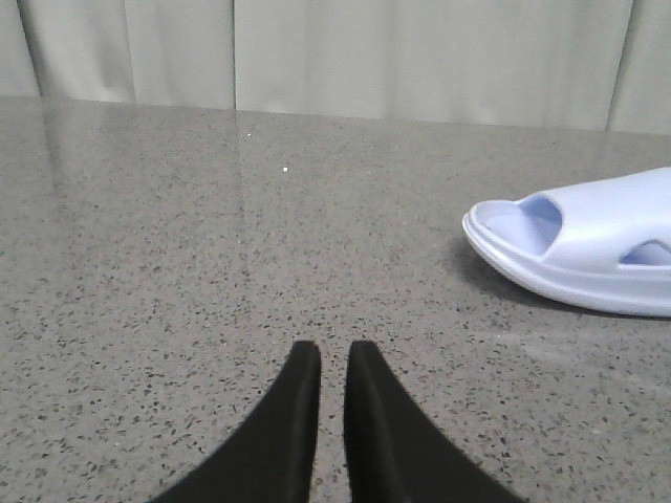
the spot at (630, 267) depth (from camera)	0.258 m.
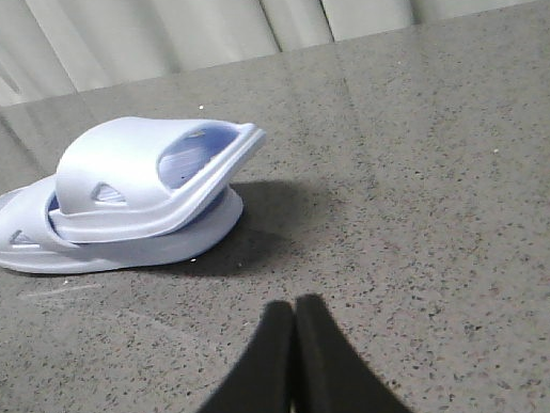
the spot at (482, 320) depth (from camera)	0.242 m.
